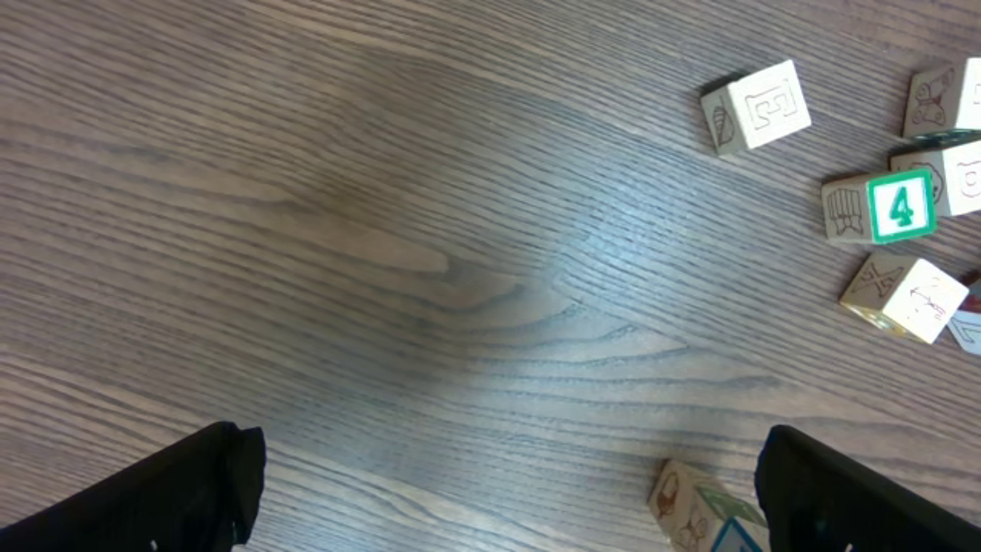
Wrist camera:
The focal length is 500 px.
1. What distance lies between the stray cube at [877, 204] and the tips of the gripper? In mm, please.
227 mm
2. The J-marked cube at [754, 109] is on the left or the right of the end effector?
right
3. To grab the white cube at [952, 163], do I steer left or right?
right
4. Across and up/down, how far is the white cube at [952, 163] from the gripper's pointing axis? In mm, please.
207 mm right; 21 mm up
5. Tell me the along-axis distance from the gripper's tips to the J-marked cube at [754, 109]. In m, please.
0.156 m
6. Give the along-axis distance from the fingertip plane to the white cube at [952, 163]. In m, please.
0.151 m
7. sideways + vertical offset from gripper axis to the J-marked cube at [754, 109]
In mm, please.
115 mm right; 43 mm up
